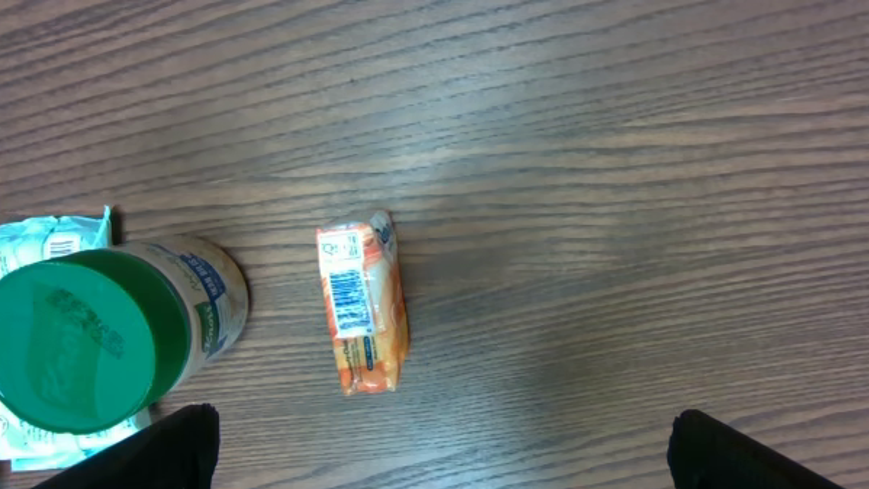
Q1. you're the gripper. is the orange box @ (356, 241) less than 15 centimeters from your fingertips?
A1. yes

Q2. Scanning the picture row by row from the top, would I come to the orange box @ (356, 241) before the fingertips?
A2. yes

